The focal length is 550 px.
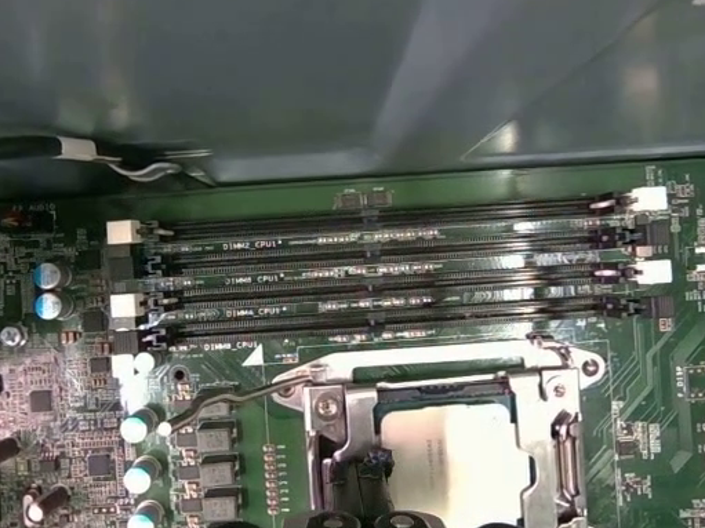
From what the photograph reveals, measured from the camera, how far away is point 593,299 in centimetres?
17.2

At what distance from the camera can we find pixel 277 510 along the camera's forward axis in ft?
0.550

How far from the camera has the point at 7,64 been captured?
0.258 feet

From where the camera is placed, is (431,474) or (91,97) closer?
(91,97)

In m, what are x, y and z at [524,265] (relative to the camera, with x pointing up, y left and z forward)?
(0.000, -0.053, 0.171)

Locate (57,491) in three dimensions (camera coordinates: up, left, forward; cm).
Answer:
(-7.0, 9.0, 16.0)

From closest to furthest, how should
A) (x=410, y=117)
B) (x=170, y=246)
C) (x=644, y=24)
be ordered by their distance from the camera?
1. (x=644, y=24)
2. (x=410, y=117)
3. (x=170, y=246)

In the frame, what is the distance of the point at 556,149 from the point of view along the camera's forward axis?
0.529 ft

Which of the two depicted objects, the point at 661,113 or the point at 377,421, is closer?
the point at 661,113

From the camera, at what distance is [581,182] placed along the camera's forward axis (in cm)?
17.3

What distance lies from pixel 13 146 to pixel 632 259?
0.163 meters

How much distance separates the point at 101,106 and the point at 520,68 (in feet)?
0.250

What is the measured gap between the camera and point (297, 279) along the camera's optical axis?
0.551ft

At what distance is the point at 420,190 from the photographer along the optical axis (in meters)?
0.170

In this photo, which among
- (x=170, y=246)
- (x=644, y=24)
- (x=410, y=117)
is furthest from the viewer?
(x=170, y=246)

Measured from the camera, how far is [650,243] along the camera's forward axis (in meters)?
0.159

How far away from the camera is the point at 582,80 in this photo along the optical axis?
0.101 m

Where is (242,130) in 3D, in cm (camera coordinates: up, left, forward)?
(3.1, 2.6, 12.6)

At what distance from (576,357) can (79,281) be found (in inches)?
6.16

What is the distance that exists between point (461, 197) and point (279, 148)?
0.060 metres

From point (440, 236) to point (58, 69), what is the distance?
0.116 m

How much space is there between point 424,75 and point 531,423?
0.380 feet

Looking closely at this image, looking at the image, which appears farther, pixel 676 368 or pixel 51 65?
pixel 676 368
